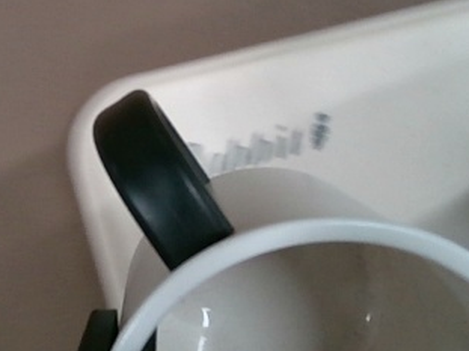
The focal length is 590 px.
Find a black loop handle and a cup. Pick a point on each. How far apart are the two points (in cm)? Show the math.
Black loop handle: pixel (160, 183), depth ≈ 11.8 cm
Cup: pixel (355, 315), depth ≈ 22.4 cm
Gap across the image ≈ 9.5 cm
Depth gap = 22.4 - 11.8 = 10.6 cm
Total distance = √(gap across the image² + depth gap²) = √(9.5² + 10.6²) = 14.2 cm
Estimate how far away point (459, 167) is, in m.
0.273
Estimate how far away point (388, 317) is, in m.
0.202
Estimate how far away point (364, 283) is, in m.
0.223
